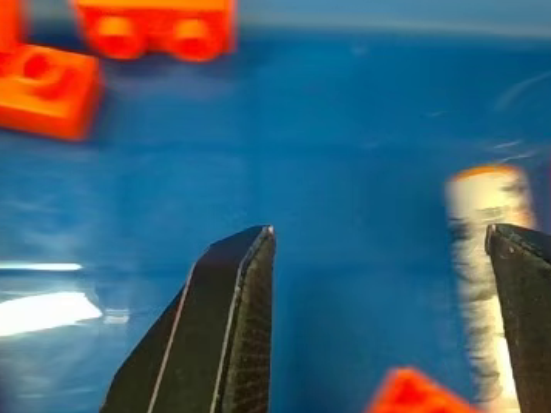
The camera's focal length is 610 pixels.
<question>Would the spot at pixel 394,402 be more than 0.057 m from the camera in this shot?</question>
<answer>Yes.</answer>
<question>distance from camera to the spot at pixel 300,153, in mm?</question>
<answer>136 mm.</answer>
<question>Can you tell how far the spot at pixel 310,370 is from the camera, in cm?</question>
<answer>11.1 cm.</answer>
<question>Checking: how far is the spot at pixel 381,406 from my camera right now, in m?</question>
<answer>0.107 m.</answer>
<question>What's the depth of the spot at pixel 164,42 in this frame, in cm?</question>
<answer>13.8 cm.</answer>
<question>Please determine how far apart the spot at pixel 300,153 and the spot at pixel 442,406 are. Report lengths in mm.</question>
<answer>61 mm.</answer>
